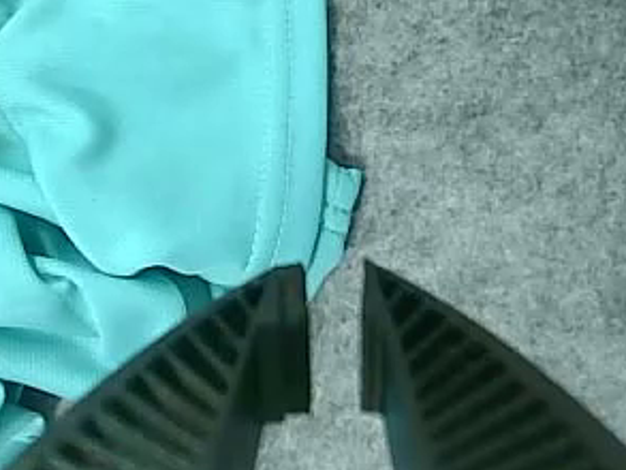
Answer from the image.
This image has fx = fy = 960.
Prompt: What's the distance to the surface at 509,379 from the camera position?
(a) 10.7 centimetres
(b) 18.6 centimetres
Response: (a) 10.7 centimetres

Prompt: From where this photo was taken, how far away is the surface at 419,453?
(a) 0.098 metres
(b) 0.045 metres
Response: (a) 0.098 metres

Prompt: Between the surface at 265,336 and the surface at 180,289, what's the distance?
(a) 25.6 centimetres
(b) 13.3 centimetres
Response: (b) 13.3 centimetres

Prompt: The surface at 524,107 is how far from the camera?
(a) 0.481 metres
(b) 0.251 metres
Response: (b) 0.251 metres

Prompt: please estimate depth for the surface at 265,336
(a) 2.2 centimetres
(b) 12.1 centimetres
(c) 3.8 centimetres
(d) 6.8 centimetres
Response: (b) 12.1 centimetres

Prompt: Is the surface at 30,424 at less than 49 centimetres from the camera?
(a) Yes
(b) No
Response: (a) Yes

